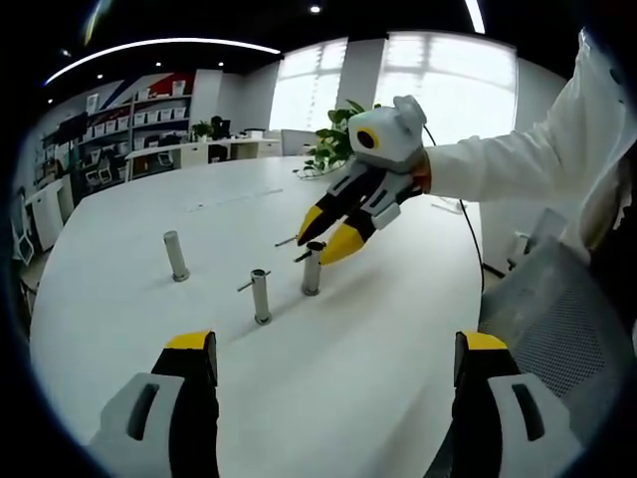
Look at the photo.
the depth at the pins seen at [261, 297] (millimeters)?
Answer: 187 millimeters
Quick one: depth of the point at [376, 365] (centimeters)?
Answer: 17.8 centimeters
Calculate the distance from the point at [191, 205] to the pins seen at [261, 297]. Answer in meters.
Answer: 0.401 meters
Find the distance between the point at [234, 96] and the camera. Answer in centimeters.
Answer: 406.3 centimeters
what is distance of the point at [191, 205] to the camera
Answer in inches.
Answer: 17.1 inches
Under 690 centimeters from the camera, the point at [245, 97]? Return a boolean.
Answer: true
